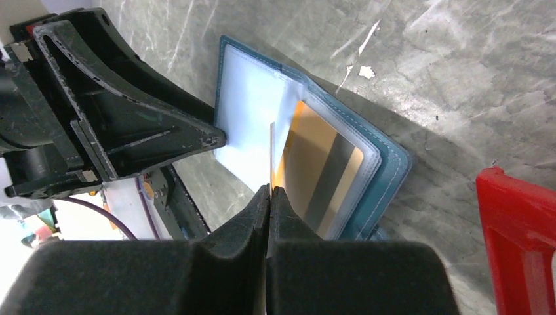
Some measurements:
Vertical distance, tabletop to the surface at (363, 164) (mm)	19
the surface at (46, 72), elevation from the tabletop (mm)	114
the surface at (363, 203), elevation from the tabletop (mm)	18
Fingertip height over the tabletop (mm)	42
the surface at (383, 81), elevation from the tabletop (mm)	0
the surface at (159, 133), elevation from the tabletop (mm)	62
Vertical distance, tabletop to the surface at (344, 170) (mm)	19
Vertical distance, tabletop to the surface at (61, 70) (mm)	108
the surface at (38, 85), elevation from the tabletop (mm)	120
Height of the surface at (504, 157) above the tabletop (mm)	0
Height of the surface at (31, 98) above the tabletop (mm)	124
